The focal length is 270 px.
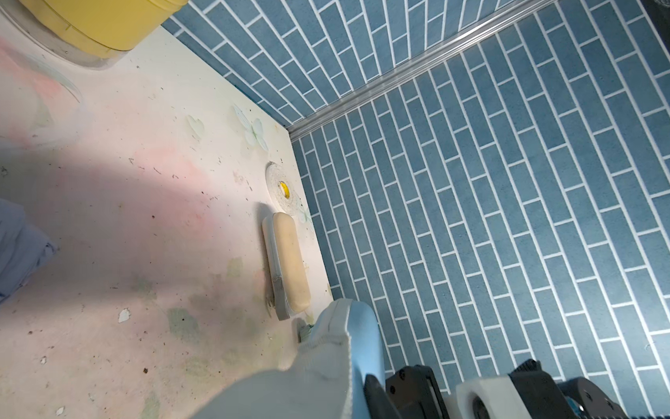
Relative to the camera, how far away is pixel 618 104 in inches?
25.04

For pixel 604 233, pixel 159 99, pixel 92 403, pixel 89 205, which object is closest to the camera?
pixel 92 403

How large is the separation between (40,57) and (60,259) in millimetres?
180

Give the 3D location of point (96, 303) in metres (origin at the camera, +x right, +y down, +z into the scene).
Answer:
(-0.206, 0.076, 0.211)

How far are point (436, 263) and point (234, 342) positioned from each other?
547 mm

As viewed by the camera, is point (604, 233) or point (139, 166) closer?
point (139, 166)

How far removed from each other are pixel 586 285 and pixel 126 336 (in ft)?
2.757

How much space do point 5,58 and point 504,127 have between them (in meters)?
0.846

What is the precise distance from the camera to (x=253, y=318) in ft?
1.266

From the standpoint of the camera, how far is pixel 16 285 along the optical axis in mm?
149

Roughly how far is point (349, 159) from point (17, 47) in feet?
2.183

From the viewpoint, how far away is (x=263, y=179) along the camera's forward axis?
561mm

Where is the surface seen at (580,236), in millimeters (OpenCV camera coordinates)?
(546, 59, 627)

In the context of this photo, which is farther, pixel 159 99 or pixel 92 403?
pixel 159 99

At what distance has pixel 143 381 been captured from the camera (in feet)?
0.729

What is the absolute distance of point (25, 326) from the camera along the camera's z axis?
0.166m

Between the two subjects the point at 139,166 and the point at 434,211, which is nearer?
the point at 139,166

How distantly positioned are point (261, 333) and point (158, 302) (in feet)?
0.570

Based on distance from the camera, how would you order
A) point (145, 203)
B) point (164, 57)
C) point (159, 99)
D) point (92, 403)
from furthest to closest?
point (164, 57), point (159, 99), point (145, 203), point (92, 403)

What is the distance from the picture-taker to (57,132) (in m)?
0.228

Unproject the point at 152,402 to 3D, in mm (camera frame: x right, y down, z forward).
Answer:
(-168, 166, 223)

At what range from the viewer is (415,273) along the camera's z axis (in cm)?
72.2

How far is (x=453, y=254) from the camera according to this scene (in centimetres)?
70.0
